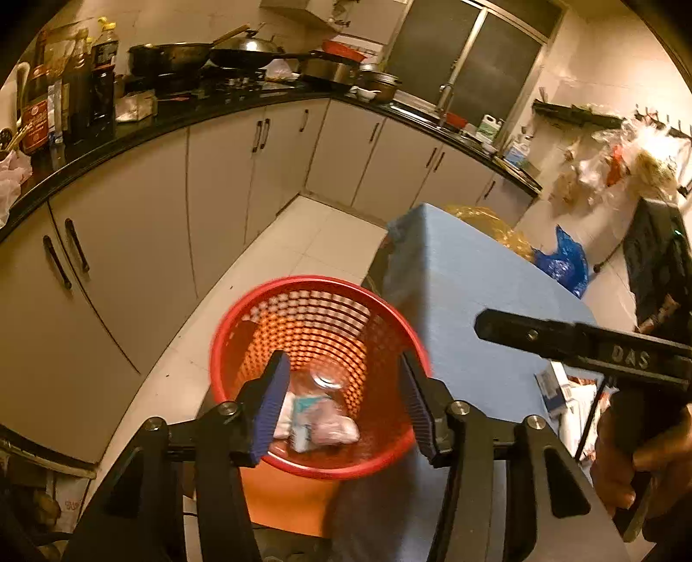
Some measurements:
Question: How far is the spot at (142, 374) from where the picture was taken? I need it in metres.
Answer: Roughly 0.680 m.

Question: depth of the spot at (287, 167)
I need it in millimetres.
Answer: Its depth is about 1283 mm.

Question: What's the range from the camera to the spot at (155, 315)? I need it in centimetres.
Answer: The spot at (155, 315) sits about 68.2 cm away.

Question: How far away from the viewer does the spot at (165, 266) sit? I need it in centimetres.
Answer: 65.6 cm from the camera.

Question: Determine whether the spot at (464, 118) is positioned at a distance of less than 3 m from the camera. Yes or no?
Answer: Yes.

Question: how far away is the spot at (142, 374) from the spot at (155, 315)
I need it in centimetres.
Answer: It comes to 22.8 cm.

